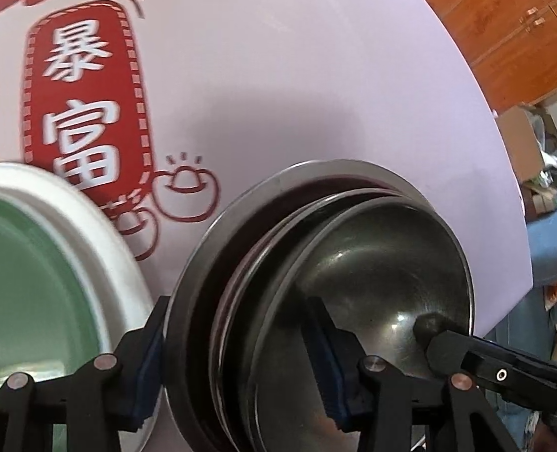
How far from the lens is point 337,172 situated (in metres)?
0.12

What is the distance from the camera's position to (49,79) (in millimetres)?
165

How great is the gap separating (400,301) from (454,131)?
0.832 ft

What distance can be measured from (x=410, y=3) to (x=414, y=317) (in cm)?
43.7

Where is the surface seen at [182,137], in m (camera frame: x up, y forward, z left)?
(0.060, 0.192, 0.063)

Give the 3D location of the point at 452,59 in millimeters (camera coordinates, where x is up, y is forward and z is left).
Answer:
(225, 329, -249)

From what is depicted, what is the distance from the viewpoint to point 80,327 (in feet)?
0.42

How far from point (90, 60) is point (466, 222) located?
36.5cm

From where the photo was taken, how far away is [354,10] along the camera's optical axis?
0.916 feet

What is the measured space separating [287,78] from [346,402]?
0.23m

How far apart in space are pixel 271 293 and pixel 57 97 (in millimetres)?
207

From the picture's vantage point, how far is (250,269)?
0.09m

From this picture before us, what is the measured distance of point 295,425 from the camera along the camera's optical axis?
0.351ft

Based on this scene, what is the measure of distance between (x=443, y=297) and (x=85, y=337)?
177mm

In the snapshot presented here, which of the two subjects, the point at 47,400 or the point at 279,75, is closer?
the point at 47,400

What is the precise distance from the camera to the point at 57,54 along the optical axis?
0.556 ft

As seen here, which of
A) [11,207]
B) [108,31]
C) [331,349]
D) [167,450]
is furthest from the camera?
[108,31]

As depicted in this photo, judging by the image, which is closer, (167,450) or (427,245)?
(427,245)

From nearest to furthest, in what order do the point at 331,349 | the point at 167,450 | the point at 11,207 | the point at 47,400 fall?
the point at 47,400 → the point at 331,349 → the point at 11,207 → the point at 167,450

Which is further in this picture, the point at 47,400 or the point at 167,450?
the point at 167,450

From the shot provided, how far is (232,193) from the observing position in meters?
0.20

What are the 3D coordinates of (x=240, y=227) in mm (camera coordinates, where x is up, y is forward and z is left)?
(-1, 101, 13)

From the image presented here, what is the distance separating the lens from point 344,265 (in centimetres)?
12.7
